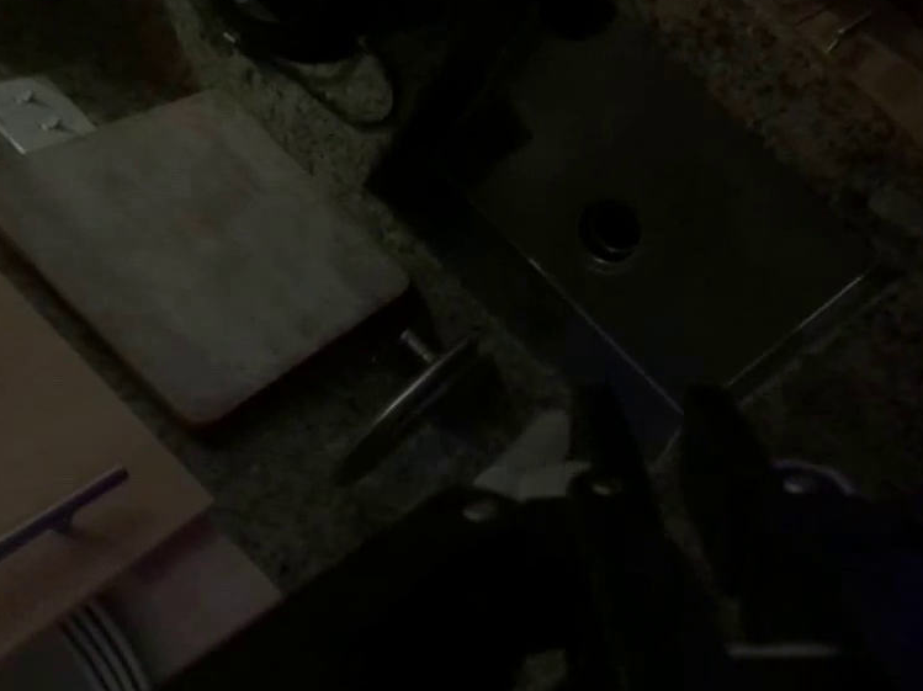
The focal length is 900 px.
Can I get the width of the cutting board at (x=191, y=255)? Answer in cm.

Approx. 39.5 centimetres.

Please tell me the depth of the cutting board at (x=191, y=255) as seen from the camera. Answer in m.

Approx. 1.072 metres.

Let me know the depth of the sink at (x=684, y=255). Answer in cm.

Approx. 114.8 centimetres.

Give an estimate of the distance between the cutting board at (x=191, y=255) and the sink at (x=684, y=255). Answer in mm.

Approx. 605 millimetres.

